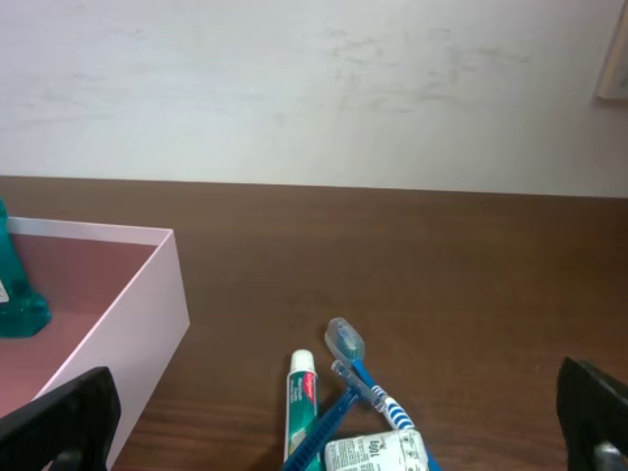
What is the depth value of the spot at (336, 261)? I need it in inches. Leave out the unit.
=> 18
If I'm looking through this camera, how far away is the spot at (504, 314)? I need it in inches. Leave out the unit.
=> 15
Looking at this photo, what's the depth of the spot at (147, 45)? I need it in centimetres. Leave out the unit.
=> 54
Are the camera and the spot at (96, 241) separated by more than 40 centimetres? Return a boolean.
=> False
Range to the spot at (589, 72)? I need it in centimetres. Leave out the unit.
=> 53
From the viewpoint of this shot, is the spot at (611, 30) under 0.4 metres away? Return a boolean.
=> False
